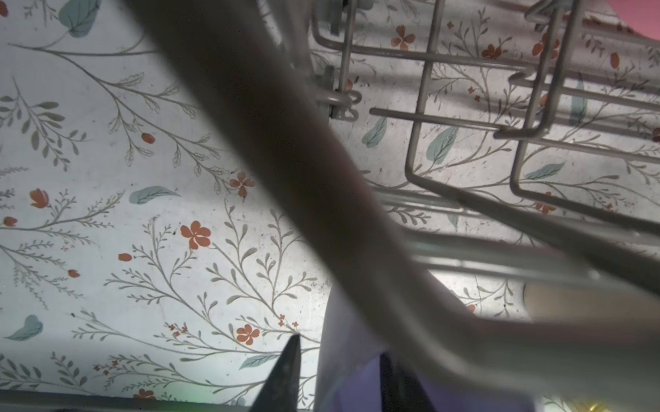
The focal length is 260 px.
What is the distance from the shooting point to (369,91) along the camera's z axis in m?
0.161

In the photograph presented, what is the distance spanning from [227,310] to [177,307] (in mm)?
35

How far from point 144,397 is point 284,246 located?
6.20 inches

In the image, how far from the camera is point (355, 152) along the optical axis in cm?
16.9

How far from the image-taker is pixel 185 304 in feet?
0.621

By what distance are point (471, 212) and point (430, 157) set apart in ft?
0.159

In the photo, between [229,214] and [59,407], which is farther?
[59,407]

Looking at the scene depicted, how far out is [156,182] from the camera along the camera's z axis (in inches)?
6.77

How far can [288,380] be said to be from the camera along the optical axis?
2.86 inches

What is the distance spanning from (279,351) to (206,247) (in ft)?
0.298

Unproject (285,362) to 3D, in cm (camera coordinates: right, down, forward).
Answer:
(-1.3, 4.5, 8.0)

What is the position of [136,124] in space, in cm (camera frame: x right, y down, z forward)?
(-12.0, -4.8, 16.5)

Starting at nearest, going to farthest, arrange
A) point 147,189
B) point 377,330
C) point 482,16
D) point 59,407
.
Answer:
point 377,330
point 482,16
point 147,189
point 59,407

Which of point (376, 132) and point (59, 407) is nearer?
point (376, 132)

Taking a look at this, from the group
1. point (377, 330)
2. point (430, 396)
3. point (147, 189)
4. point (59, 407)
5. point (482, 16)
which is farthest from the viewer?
point (59, 407)

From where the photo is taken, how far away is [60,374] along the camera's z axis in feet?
0.653

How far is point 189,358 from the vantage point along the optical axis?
0.198 metres

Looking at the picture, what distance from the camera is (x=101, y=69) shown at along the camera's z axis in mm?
159

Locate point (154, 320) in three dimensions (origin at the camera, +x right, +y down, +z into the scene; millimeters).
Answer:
(-126, 77, 191)

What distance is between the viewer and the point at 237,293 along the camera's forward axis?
188 mm

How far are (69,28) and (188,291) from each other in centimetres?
16.5

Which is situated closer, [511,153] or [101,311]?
[511,153]

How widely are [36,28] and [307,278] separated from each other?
8.39 inches
